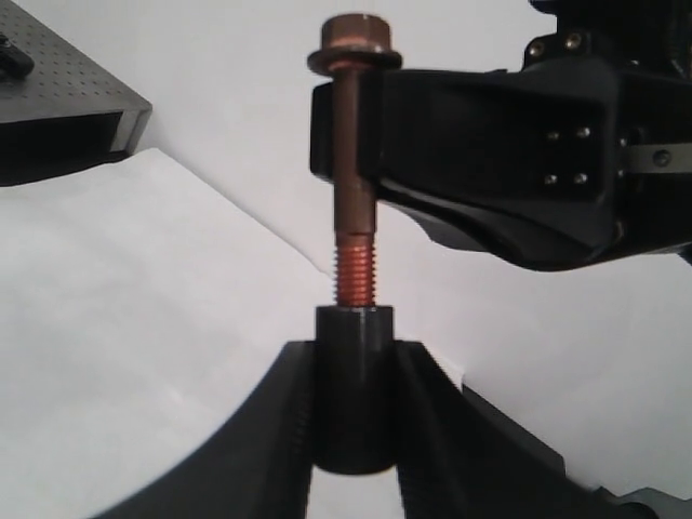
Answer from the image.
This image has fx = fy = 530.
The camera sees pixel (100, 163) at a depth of 73 cm.
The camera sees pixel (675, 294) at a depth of 67 cm.
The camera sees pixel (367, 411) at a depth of 10 cm.
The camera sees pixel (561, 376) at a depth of 75 cm.
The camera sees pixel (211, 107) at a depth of 78 cm.
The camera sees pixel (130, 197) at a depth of 68 cm.
